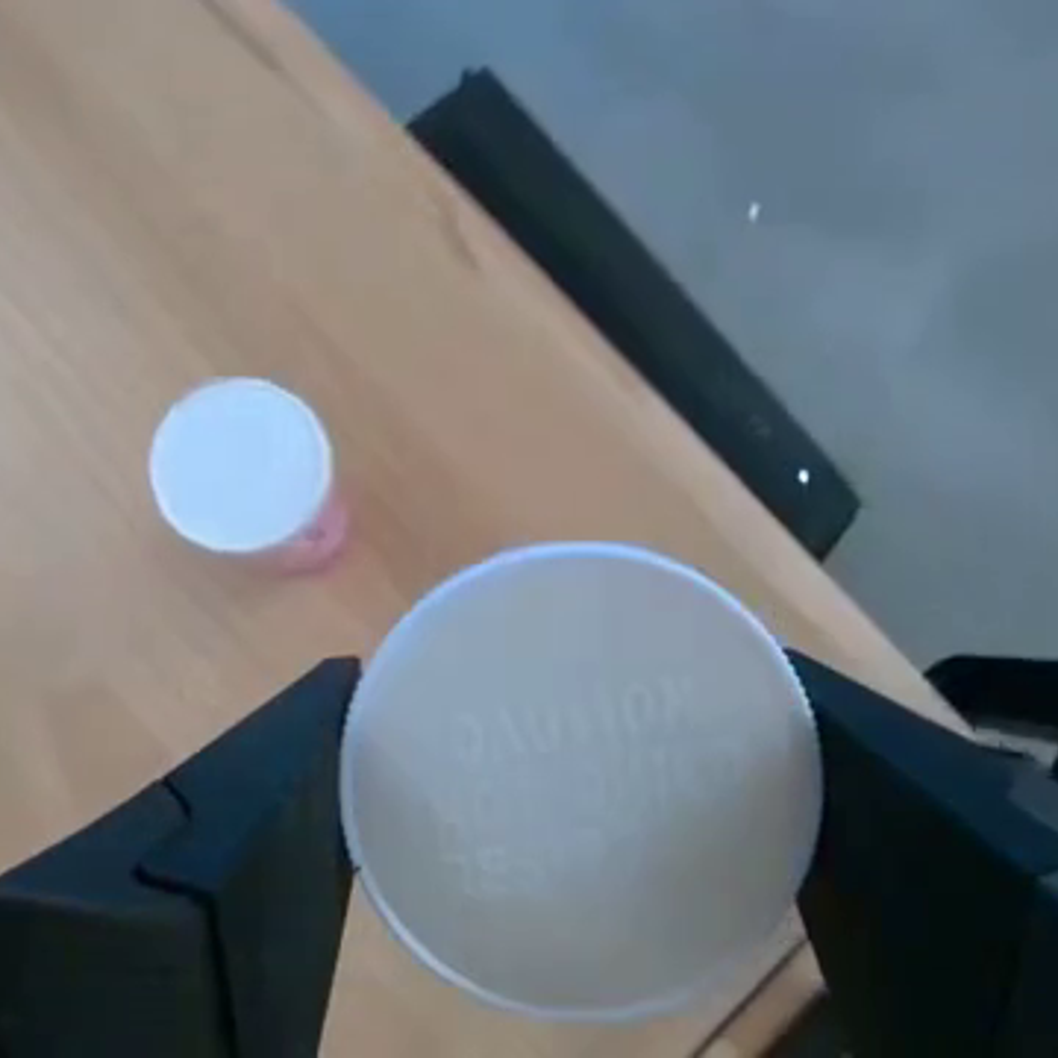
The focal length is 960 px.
How far should the jaws open to grab the pink bottle in cm?
2.8 centimeters.

Let me know the depth of the pink bottle. Measure in cm.
14.0 centimeters.

Depth to the white cap, please. Measure in cm.
8.9 centimeters.

